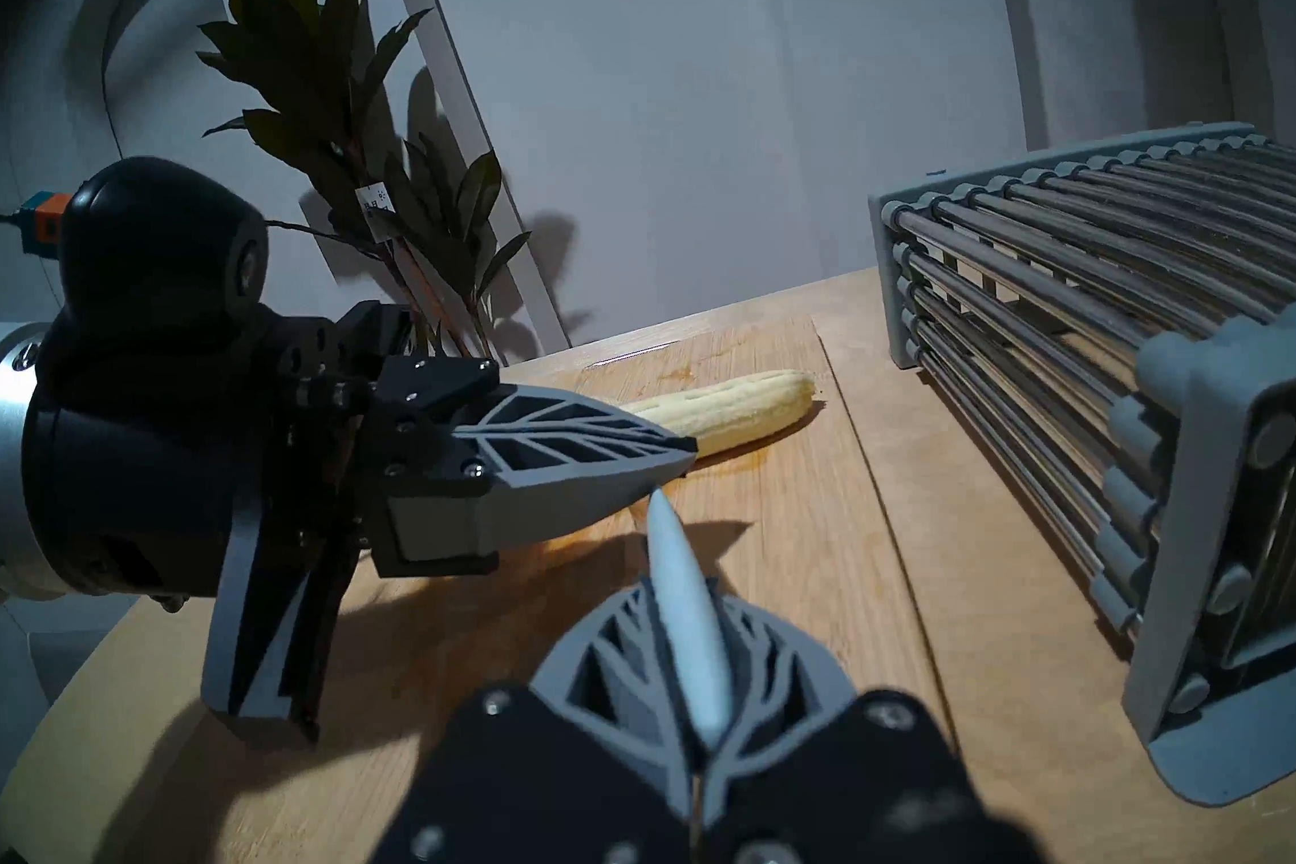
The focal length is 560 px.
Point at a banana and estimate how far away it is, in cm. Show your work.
Location: (739, 410)
Edges: (716, 384), (730, 448)
Size in pixels = √((730 − 716)² + (448 − 384)²) = 66 px
True size ≈ 2.7 cm
Distance from the camera = focal length × true size / size in pixels = 560 × 2.7 / 66 = 22.9 cm
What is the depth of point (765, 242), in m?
1.522
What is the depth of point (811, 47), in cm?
112.8
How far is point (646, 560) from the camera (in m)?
0.188
